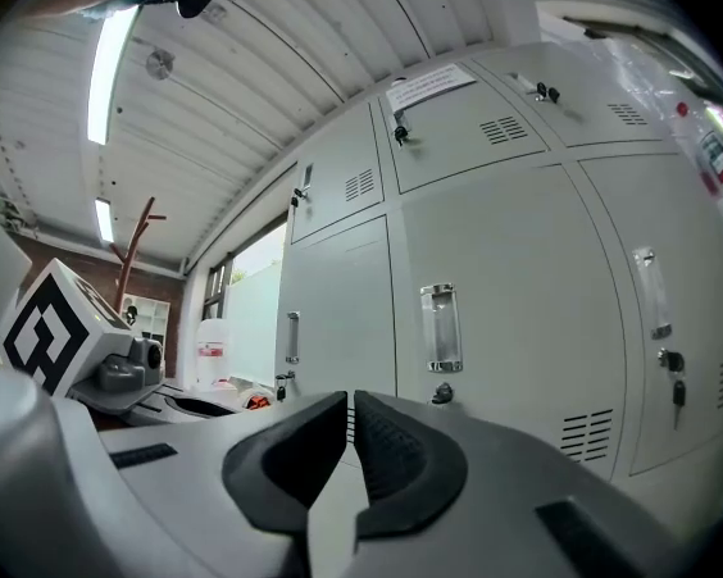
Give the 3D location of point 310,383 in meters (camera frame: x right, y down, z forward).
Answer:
(-0.092, 0.175, 0.327)

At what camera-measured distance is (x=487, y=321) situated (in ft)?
0.681

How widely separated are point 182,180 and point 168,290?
107.01 inches

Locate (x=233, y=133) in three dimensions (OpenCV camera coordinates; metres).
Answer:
(-1.111, -1.415, 1.266)

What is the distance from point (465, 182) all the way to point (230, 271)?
327.3cm

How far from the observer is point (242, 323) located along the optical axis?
2.044 meters

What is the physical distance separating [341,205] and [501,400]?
1.395 ft

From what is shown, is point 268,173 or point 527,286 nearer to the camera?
point 527,286

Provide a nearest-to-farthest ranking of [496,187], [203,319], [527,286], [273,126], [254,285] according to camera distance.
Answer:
1. [527,286]
2. [496,187]
3. [273,126]
4. [254,285]
5. [203,319]

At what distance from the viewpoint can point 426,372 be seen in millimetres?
229

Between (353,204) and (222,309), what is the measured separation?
2.949 meters

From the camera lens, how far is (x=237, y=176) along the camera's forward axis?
5.677 feet

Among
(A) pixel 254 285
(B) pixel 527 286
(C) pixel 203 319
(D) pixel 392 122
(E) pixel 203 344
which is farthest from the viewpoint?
(C) pixel 203 319

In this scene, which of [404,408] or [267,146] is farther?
[267,146]

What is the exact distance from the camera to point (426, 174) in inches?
11.88

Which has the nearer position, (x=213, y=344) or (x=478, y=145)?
(x=478, y=145)

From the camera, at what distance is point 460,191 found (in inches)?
10.33

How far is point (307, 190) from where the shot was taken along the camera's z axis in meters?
0.492

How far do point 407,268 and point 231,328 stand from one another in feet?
4.884

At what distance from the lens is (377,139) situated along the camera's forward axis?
39.2 cm

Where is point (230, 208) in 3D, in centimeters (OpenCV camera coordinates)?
(-163.1, -103.7, 203.8)

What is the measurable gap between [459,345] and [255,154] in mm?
2237

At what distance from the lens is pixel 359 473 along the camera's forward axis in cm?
23.2
